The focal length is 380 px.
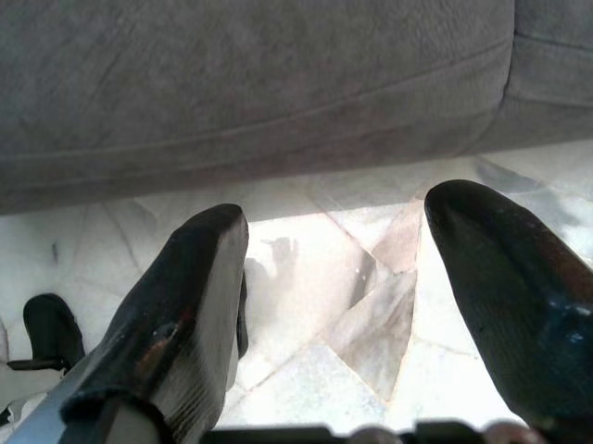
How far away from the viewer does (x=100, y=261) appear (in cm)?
63.2

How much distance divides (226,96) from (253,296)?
18.00 inches

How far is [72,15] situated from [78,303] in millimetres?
557

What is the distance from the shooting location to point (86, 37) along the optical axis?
0.20 m

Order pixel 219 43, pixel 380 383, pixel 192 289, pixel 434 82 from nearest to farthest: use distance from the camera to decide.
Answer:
pixel 192 289
pixel 219 43
pixel 434 82
pixel 380 383

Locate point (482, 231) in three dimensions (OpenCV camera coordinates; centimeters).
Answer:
(3.7, 0.3, 7.4)

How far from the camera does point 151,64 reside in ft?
0.69

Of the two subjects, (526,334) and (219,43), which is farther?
(219,43)

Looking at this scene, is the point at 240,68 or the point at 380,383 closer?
the point at 240,68

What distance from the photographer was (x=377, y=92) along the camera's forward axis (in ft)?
0.79

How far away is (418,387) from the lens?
2.058 feet

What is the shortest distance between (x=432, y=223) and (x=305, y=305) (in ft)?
1.82

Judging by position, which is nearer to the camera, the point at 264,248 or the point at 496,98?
the point at 496,98

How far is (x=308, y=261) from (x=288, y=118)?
0.42 metres

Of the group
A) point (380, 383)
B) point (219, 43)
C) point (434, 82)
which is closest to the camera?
point (219, 43)

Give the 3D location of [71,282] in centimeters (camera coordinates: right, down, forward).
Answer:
(-38.0, 11.4, 62.9)

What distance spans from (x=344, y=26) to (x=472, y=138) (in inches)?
5.72

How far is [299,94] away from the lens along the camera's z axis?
23.3cm

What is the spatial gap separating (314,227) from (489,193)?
0.56 m

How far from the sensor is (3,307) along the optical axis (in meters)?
0.62

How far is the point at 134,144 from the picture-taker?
24.1cm

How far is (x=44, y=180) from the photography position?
9.97 inches

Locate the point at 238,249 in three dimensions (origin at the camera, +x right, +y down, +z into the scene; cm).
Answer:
(-1.4, 0.8, 9.2)
